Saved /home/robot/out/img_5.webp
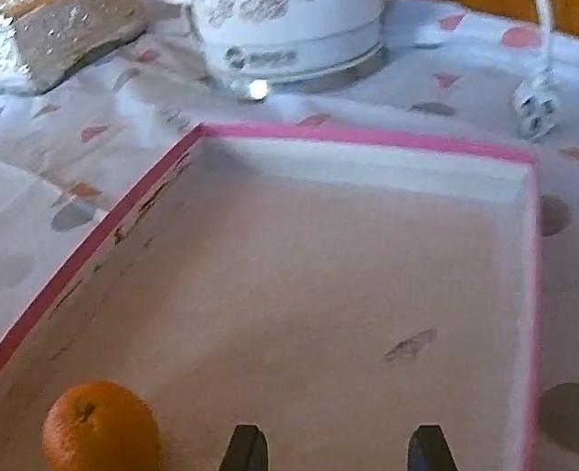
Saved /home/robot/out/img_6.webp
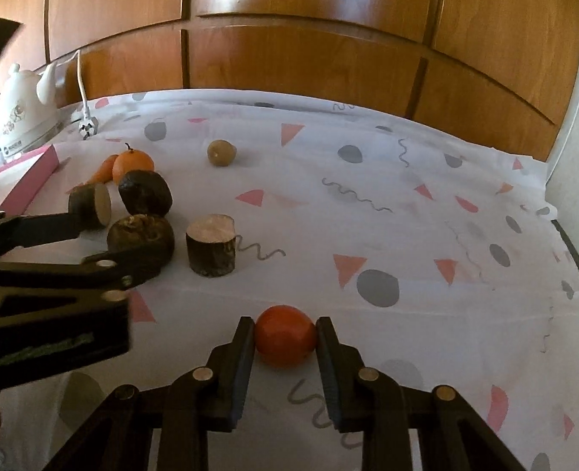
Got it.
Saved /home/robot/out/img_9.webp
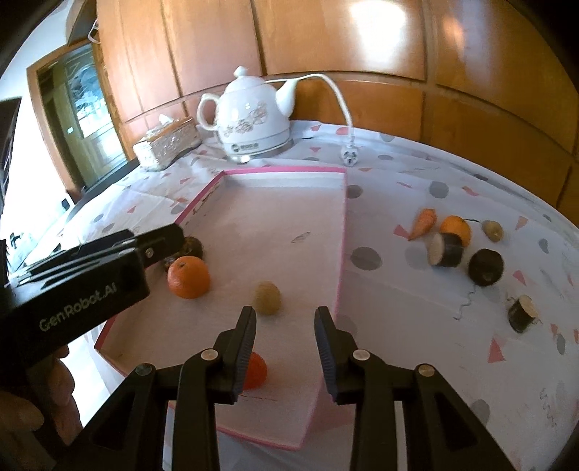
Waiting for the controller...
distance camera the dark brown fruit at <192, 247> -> 0.22 m
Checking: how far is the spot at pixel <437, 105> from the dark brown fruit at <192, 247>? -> 0.48 m
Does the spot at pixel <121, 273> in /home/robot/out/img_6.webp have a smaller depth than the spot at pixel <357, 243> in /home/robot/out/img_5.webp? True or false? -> true
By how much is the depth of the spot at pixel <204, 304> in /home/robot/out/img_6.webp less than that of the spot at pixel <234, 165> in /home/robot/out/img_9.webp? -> 0.27 m
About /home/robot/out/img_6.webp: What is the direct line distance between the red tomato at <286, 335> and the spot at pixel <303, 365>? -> 0.03 m
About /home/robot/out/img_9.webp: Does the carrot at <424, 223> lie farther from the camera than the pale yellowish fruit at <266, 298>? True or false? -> true
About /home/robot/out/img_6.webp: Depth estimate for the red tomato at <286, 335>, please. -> 0.11 m
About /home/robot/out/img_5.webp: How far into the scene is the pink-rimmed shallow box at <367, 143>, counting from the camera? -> 0.29 m
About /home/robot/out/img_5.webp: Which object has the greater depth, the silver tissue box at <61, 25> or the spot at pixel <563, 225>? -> the silver tissue box at <61, 25>
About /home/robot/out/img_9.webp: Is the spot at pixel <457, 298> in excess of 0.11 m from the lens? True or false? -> true
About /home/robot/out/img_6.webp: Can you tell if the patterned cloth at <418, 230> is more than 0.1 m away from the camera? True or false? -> true
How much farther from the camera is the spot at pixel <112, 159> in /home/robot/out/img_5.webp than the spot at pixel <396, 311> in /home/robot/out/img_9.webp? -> 0.20 m
